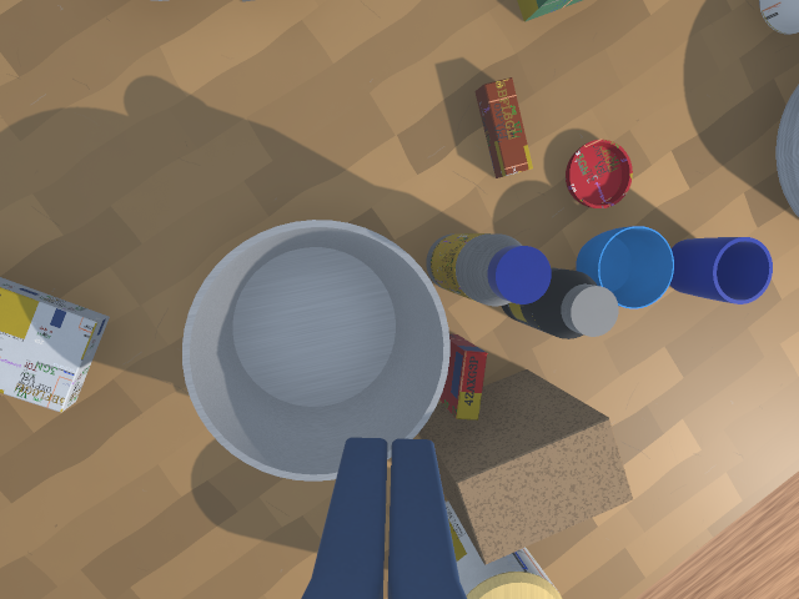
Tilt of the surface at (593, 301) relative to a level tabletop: 0 degrees
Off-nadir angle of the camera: 12 degrees
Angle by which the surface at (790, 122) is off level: 85 degrees
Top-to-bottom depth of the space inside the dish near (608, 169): 9 millimetres
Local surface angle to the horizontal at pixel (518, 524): 0 degrees
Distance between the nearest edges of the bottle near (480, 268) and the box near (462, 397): 32 millimetres
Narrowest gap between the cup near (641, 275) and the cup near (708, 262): 22 millimetres
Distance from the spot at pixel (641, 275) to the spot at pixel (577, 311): 132 millimetres
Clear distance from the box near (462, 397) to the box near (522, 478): 6 millimetres
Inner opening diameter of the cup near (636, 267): 55 millimetres
